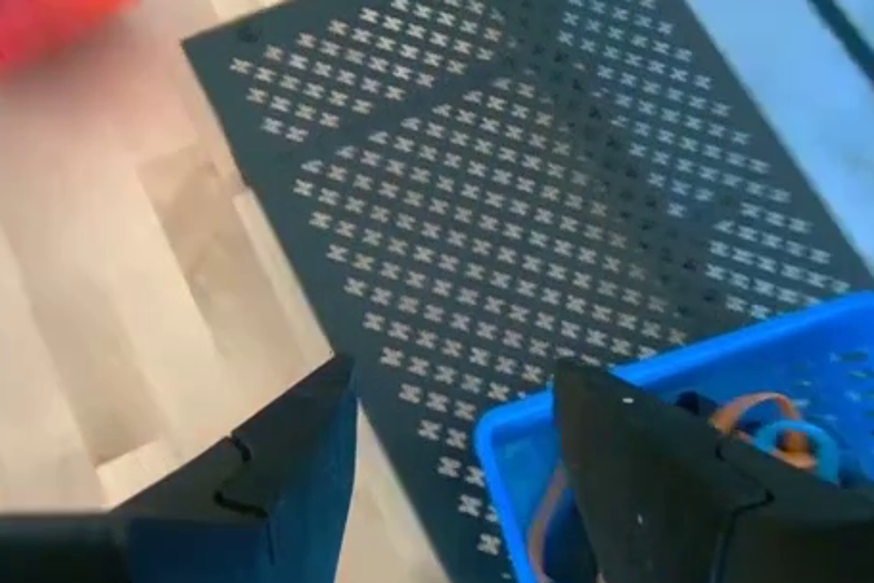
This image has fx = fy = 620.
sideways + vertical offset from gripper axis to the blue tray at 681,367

Right 84 mm / down 48 mm

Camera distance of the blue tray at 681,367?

214 mm

